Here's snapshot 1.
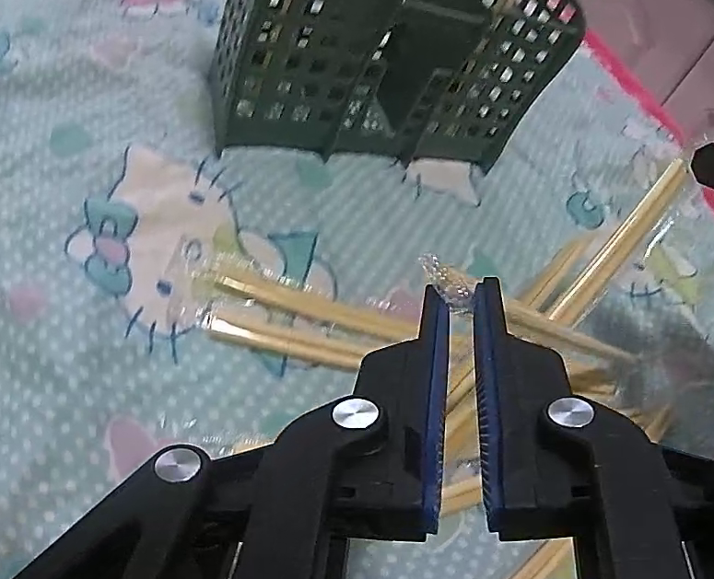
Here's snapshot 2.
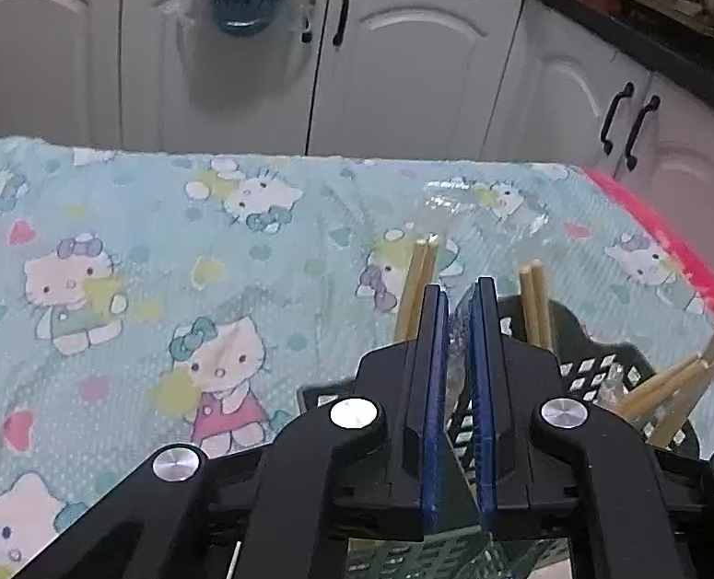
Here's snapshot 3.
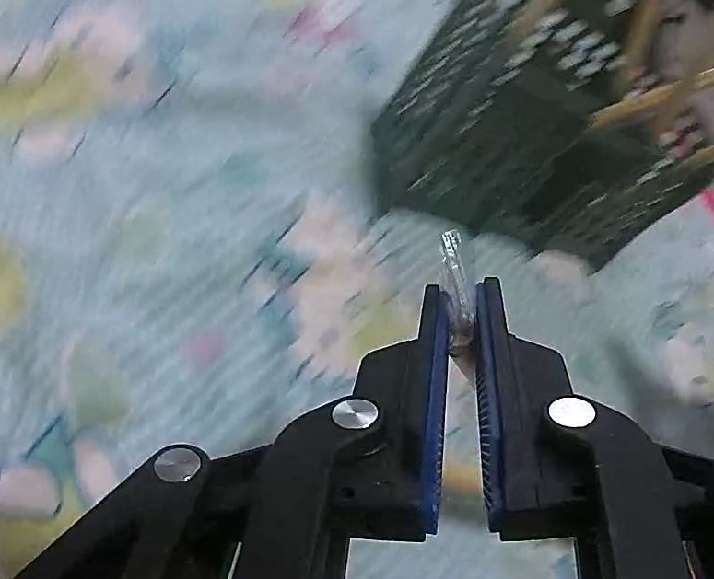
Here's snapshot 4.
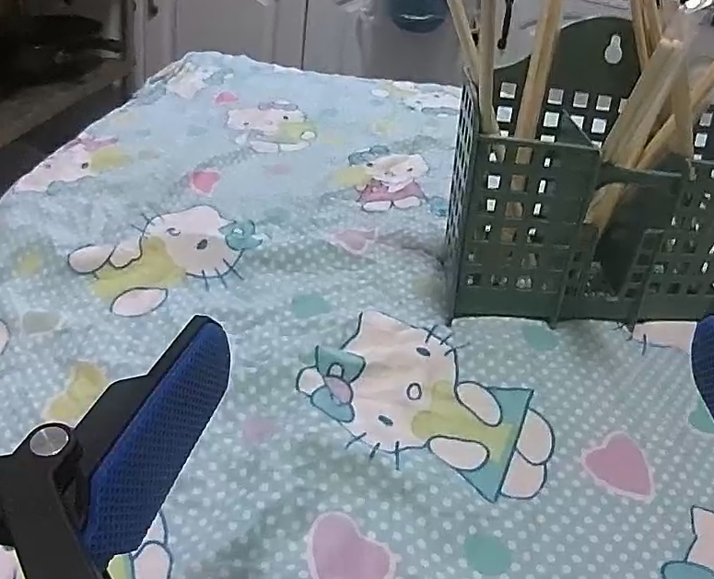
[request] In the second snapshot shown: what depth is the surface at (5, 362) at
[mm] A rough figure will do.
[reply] 344 millimeters
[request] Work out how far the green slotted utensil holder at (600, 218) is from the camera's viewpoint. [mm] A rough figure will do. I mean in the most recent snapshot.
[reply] 269 millimeters
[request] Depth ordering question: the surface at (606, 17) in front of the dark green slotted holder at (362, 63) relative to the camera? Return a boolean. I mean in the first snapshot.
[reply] false
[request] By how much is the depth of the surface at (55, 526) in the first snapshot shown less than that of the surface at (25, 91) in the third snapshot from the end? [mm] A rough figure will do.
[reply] 836 millimeters
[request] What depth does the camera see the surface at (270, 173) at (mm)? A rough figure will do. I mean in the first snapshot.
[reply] 270 millimeters
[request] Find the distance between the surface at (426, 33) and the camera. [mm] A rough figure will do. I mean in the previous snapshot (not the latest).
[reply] 419 millimeters
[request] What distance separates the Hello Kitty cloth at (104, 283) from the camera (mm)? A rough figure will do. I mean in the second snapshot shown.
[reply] 421 millimeters
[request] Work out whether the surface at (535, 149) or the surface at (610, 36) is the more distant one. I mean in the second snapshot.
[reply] the surface at (535, 149)
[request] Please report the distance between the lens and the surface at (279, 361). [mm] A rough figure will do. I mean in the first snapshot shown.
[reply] 218 millimeters
